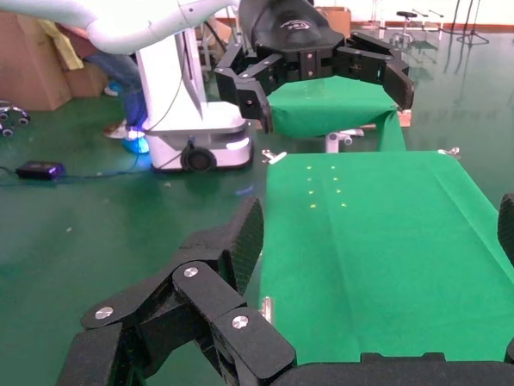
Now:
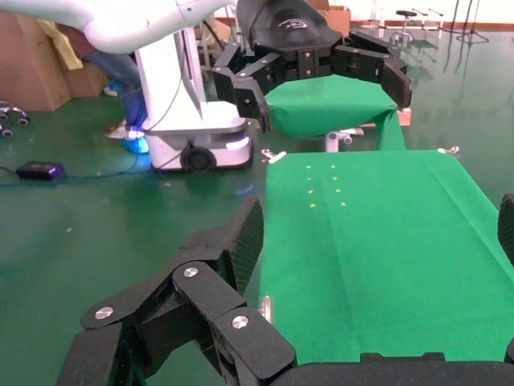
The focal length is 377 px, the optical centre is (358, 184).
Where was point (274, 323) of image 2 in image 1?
[274, 323]
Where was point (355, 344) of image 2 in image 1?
[355, 344]
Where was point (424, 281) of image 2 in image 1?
[425, 282]
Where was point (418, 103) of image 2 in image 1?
[419, 104]
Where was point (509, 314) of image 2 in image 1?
[509, 315]
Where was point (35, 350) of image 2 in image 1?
[35, 349]
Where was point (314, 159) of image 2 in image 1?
[315, 160]
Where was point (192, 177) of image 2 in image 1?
[192, 177]
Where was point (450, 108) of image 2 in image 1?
[450, 110]
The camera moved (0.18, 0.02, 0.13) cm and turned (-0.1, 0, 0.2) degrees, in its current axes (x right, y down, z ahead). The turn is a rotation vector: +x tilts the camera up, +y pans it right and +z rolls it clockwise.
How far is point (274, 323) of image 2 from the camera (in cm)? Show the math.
In image 1: (274, 323)
Lens distortion: small
Corrected for the turn = (274, 323) rotated by (0.1, 0, -0.2) degrees = (275, 323)
Disparity in x = 275 − 274 = 1 px, too small to triangulate
Depth ≈ 64.2 cm
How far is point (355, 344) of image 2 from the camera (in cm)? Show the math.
In image 1: (355, 344)
Lens distortion: small
Corrected for the turn = (355, 344) rotated by (0.1, 0, -0.2) degrees = (356, 343)
Disparity in x = 356 − 355 = 1 px, too small to triangulate
Depth ≈ 61.0 cm
